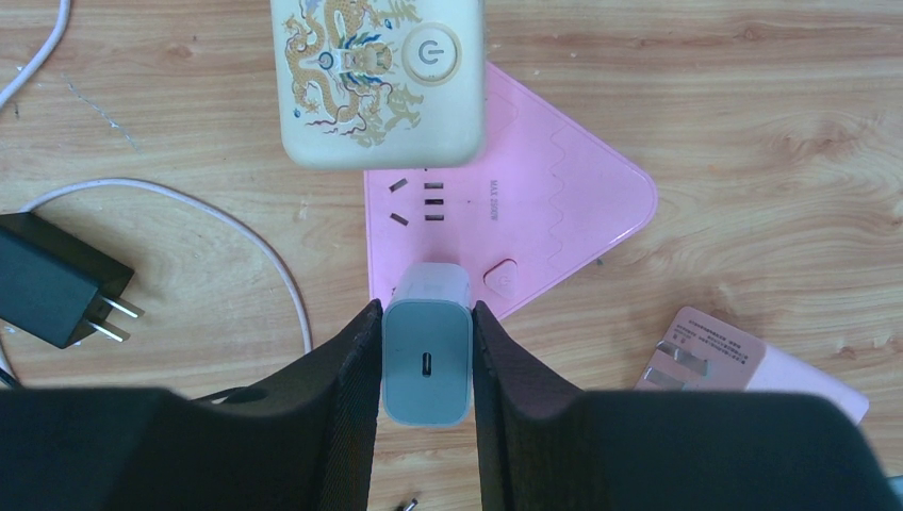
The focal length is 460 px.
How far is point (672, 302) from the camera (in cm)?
24.1
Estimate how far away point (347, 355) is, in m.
0.101
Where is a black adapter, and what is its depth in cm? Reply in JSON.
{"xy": [64, 281], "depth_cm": 18.1}
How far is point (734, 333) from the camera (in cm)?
20.3
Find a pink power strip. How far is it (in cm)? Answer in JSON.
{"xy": [519, 215], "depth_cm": 18.4}
